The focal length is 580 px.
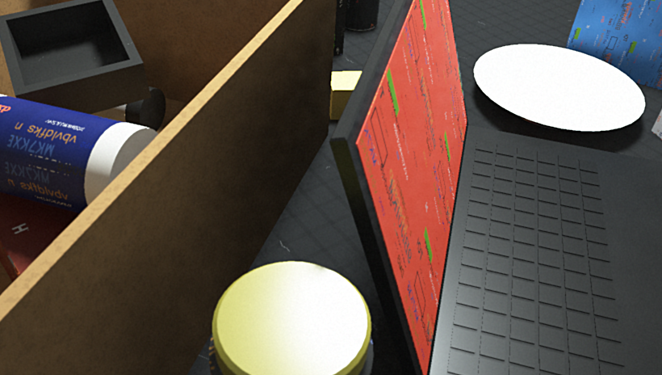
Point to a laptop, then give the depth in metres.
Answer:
(498, 228), 0.471 metres

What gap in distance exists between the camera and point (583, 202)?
502 millimetres

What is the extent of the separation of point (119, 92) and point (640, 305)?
413 mm

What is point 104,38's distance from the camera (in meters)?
0.498

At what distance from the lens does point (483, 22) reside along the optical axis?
801 mm

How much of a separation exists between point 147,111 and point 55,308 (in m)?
0.342

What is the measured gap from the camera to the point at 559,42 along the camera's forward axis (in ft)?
2.513

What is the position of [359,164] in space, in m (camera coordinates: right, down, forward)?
(0.013, -0.010, 0.259)

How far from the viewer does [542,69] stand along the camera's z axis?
69.0cm

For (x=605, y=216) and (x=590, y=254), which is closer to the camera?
(x=590, y=254)

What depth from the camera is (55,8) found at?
1.540 feet

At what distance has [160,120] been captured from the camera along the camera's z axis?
56.4 cm

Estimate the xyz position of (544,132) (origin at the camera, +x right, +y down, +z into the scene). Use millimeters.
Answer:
(220, -57, 604)

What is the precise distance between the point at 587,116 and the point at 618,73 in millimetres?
82

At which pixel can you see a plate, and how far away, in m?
[559,88], 0.666 m

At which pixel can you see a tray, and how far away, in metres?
(71, 51), 0.485 metres

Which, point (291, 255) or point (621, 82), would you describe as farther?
point (621, 82)

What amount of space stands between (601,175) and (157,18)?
43.6 cm

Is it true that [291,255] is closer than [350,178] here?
No

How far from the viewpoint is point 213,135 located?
321 mm
